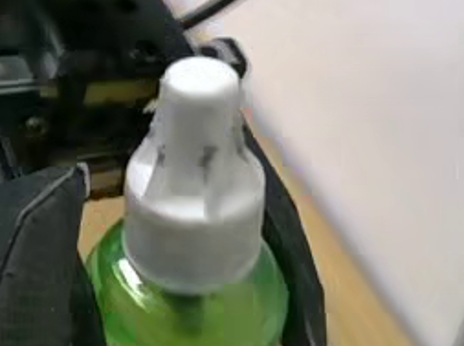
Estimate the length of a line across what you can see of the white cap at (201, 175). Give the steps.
Real span ≈ 2.6 cm
Endpoints: (127, 175), (263, 175)
Span in pixels = 263 − 127 = 136 px
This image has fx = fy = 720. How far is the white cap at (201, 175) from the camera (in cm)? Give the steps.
Distance from the camera = focal length × real span / span in pixels = 720 × 2.6 / 136 = 13.8 cm
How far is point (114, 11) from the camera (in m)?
0.184
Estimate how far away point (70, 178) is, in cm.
9.6
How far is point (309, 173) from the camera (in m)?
0.511
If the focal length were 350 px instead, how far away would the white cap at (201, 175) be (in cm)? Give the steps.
Distance from the camera = focal length × real span / span in pixels = 350 × 2.6 / 136 = 6.7 cm
